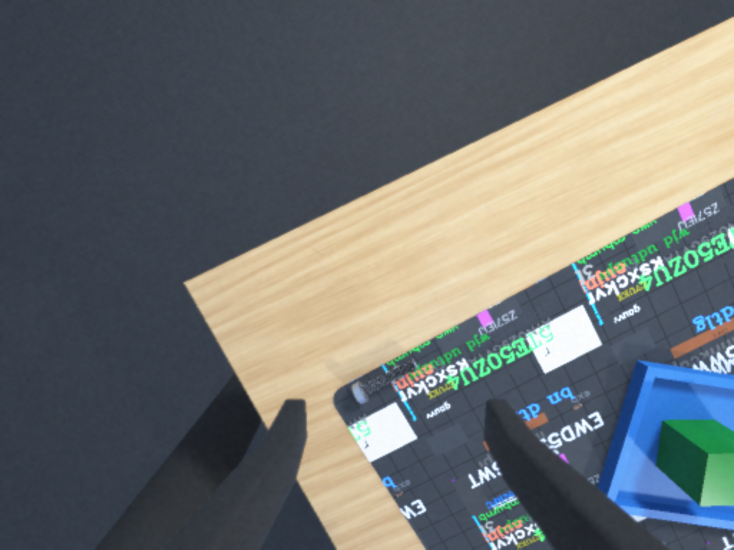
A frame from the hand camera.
- Is the spot at (x=27, y=371) nearer to the point the photo was taken from than the bolt at (x=382, y=381)? True or false?
- False
- Find the depth of the cube at (x=698, y=459). Use centimetres. A rough figure will do.
- Around 25 centimetres
- what is distance between the cube at (x=698, y=459) and the bolt at (x=382, y=381)
Use centimetres. A rough figure will do.
- Around 21 centimetres
- What is the true 3D distance from the spot at (x=545, y=294) to the tray at (x=641, y=441), in centimetres? A rough figure will do.
- Around 14 centimetres
- Less than 20 centimetres from the camera: is that where the tray at (x=641, y=441) is? True or false?
- False
- What's the z-distance of the spot at (x=109, y=477) from the camera, in centimetres? A rough figure will do.
- Around 116 centimetres
- farther from camera: the spot at (x=112, y=338) than the spot at (x=545, y=294)? True or false?
- True
- Which one is more in the foreground, the spot at (x=26, y=438) or the spot at (x=293, y=235)?
- The spot at (x=293, y=235)
